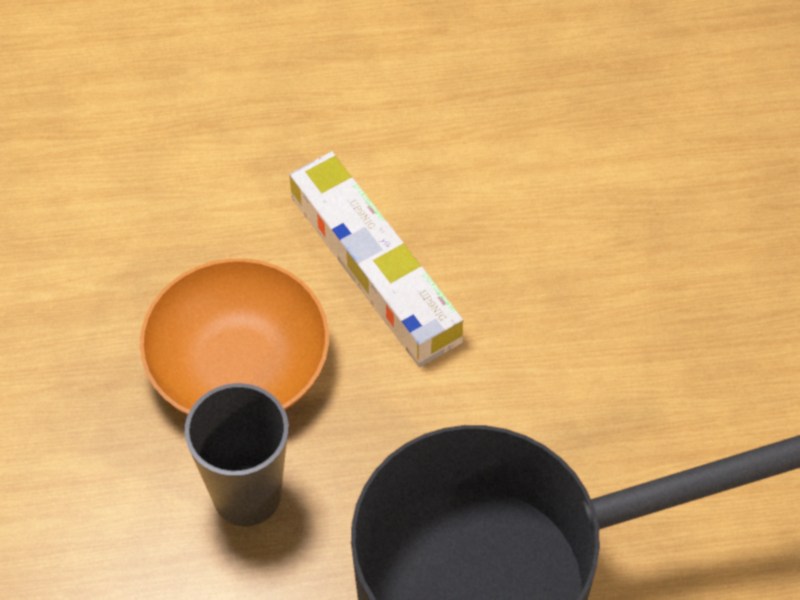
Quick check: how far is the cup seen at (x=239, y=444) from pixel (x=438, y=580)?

0.18 meters

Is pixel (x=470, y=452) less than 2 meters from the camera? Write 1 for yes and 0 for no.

1

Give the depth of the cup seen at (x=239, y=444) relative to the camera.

1.48 meters

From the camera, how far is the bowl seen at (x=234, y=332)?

1.57 meters

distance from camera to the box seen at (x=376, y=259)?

1.56 meters

